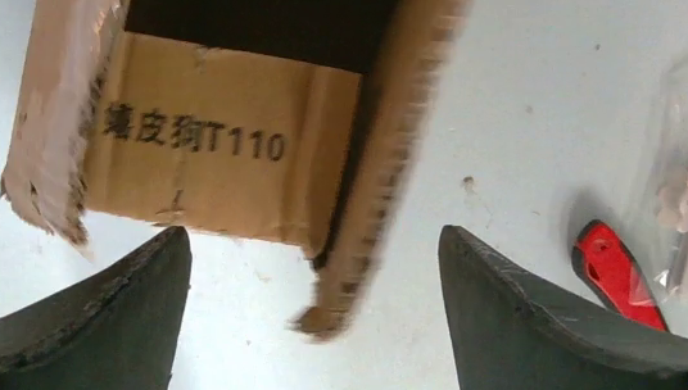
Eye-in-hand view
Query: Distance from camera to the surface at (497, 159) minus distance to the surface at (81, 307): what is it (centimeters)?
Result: 32.4
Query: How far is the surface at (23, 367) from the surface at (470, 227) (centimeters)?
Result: 37.9
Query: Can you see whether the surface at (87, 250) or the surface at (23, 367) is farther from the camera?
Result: surface at (87, 250)
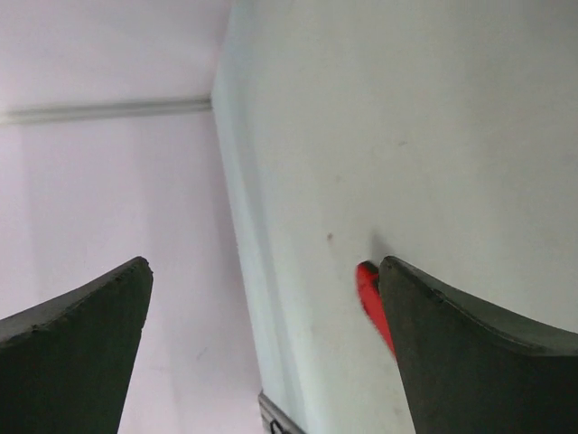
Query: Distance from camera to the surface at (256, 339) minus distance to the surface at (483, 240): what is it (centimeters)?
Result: 59.8
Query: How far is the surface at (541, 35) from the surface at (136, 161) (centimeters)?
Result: 88.5
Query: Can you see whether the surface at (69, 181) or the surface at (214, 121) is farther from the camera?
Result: surface at (214, 121)
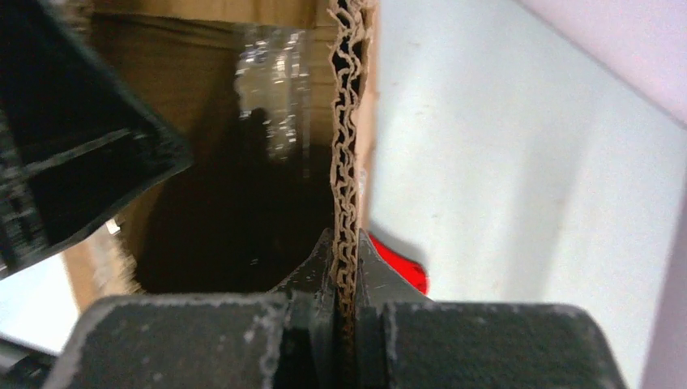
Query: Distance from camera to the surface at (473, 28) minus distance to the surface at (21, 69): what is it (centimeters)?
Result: 45.1
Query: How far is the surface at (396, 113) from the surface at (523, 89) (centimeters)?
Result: 23.4
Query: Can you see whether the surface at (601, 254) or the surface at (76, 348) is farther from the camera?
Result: surface at (601, 254)
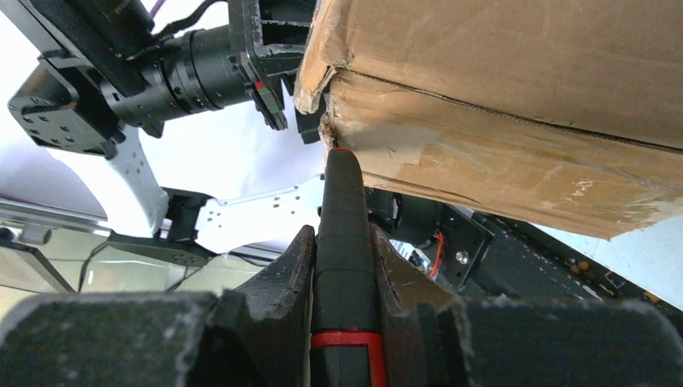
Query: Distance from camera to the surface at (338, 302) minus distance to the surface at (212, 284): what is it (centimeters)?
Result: -63.8
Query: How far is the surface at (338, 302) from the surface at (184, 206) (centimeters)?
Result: 43.8
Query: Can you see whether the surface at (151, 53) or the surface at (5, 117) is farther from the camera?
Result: surface at (5, 117)
